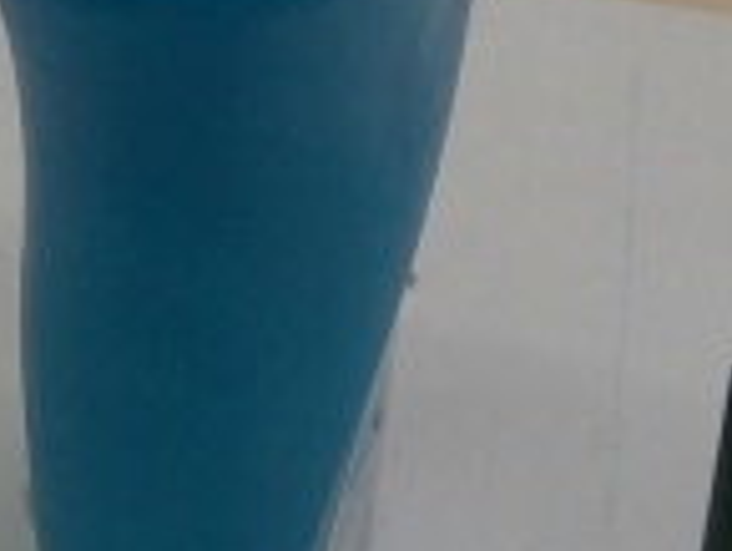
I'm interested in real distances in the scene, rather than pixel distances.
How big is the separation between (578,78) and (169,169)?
0.29 metres

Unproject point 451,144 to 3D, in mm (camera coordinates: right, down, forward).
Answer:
(23, -37, 327)

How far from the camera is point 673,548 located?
0.22 meters

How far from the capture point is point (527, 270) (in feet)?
0.94

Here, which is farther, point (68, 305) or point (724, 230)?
point (724, 230)

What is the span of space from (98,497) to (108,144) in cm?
4.7

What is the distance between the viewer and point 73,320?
0.361 feet

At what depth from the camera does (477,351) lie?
0.26 metres

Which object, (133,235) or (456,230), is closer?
(133,235)

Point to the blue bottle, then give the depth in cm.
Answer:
(229, 240), 10.2 cm

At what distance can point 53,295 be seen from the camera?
0.364ft

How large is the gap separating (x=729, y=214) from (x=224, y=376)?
0.761ft

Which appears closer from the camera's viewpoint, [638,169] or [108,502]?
[108,502]

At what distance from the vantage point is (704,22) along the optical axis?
0.40 metres

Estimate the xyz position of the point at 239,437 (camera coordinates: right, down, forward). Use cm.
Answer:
(-1.4, 1.7, 11.6)

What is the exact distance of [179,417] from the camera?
0.11 meters

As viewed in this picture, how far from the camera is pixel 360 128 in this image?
9.9 centimetres

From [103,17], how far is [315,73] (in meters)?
0.02
